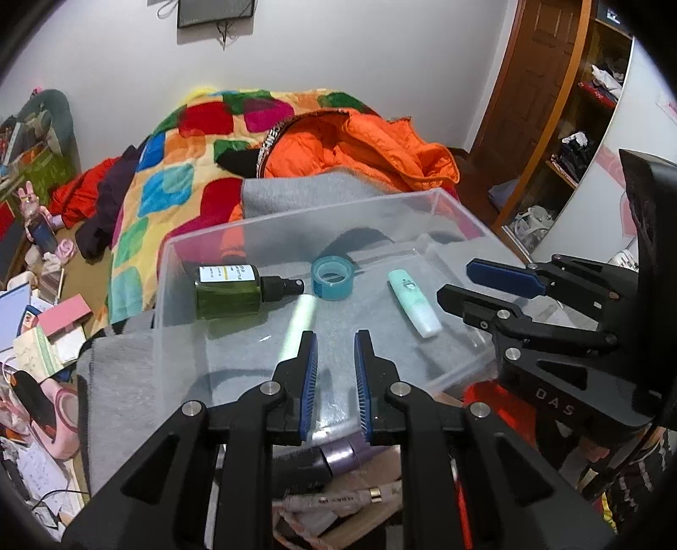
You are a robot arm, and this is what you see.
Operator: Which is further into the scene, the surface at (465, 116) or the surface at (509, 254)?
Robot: the surface at (465, 116)
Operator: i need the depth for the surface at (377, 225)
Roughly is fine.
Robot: 24cm
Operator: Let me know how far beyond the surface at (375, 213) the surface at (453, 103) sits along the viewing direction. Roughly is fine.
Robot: 144cm
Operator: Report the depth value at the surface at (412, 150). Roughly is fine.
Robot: 50cm
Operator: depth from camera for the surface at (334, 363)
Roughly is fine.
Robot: 19cm
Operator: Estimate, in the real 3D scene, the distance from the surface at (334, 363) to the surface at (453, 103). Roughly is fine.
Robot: 229cm
